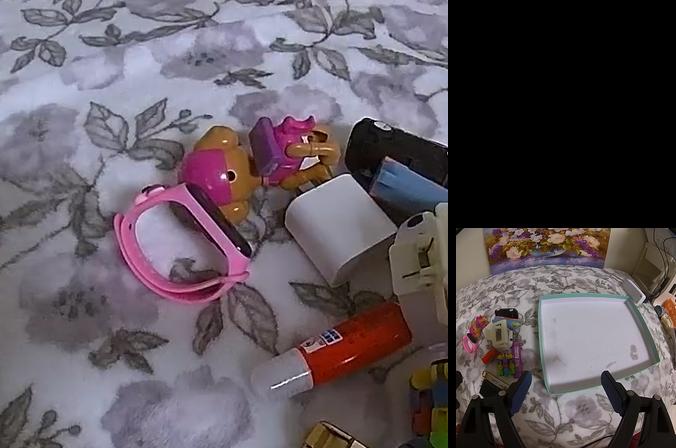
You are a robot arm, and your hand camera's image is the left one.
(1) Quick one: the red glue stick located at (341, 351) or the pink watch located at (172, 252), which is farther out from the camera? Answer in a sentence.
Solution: Given the pink watch located at (172, 252) and the red glue stick located at (341, 351), the farther one from the lens is the pink watch.
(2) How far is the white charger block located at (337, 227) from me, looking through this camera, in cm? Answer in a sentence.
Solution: The distance from the camera to the white charger block located at (337, 227) is 22.4 cm.
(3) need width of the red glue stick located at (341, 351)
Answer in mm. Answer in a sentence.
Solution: The red glue stick located at (341, 351) has a width of 21 mm.
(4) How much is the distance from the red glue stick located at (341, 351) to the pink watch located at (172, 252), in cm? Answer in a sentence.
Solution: Taking depth into account, the red glue stick located at (341, 351) and the pink watch located at (172, 252) are 10.1 cm apart.
